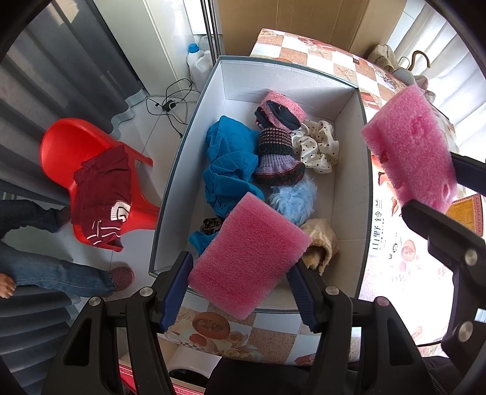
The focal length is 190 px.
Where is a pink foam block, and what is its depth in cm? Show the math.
Location: (248, 255)
Endpoints: (215, 236), (278, 282)
Apparent size = sqrt((278 - 215)^2 + (282 - 236)^2) = 78 px
Physical size: about 4.4 cm
Distance = focal length * physical size / apparent size = 190 * 4.4 / 78 = 10.7 cm
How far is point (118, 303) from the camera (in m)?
0.067
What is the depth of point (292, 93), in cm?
24.4
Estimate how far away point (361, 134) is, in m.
0.071
